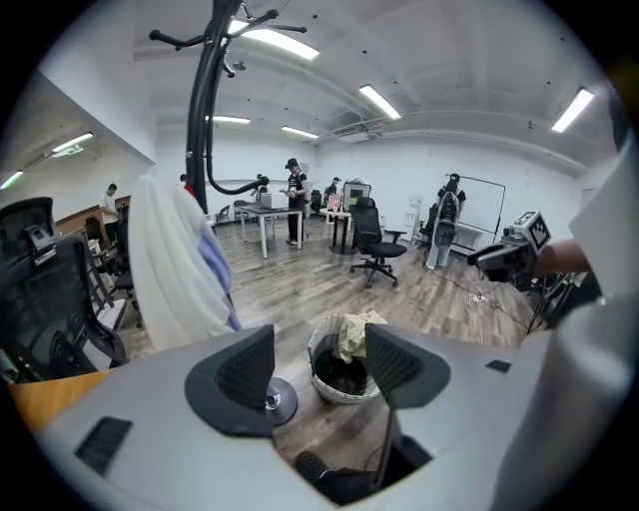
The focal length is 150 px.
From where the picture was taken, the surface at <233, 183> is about 408.9cm away.
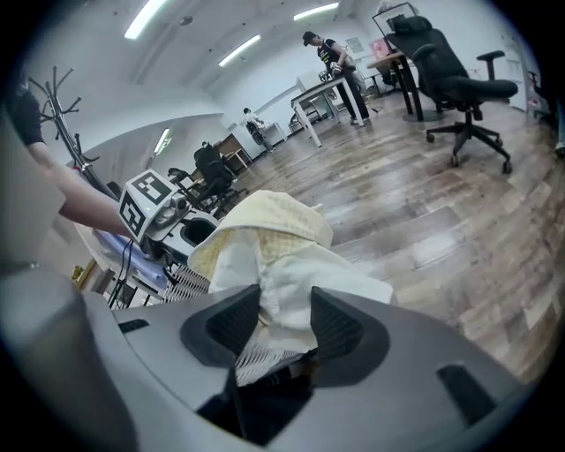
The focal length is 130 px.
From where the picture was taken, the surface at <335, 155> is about 123.7cm away.
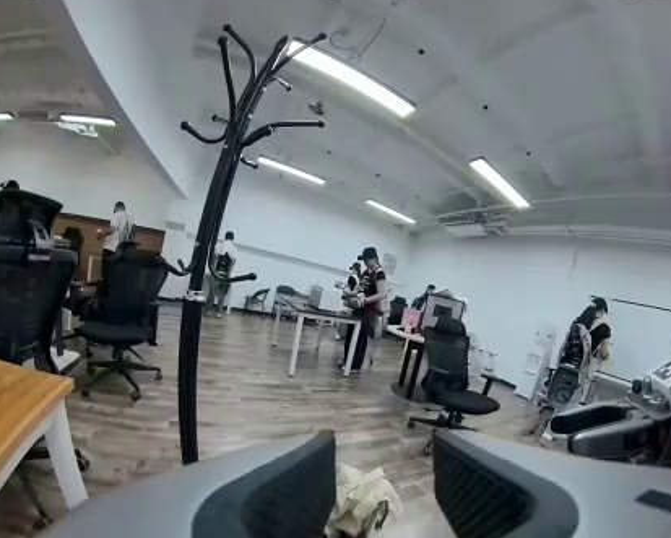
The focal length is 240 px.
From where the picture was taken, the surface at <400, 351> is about 463.3cm away.
